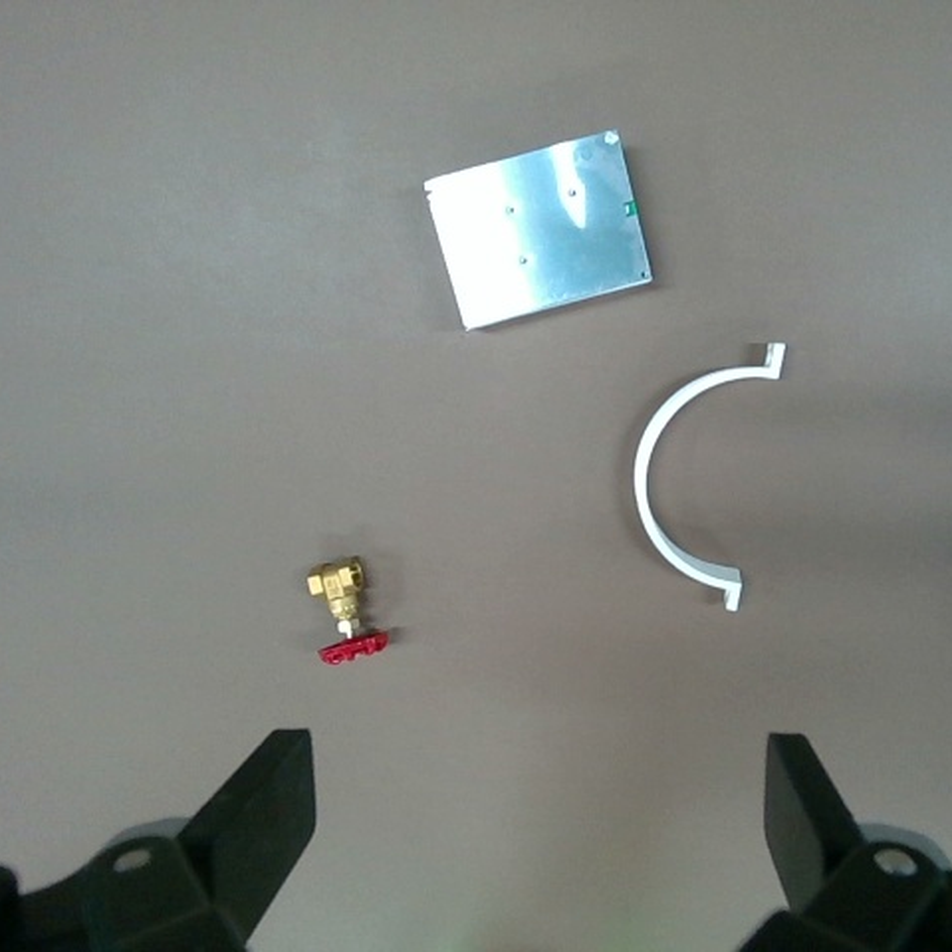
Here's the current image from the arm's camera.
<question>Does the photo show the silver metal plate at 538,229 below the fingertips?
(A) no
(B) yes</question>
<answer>A</answer>
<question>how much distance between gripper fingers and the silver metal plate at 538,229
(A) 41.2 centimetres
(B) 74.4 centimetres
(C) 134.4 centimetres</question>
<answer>A</answer>
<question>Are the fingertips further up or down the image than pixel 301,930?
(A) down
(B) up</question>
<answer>B</answer>
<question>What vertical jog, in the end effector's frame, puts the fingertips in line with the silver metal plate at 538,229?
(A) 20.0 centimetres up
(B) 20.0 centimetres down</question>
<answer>A</answer>
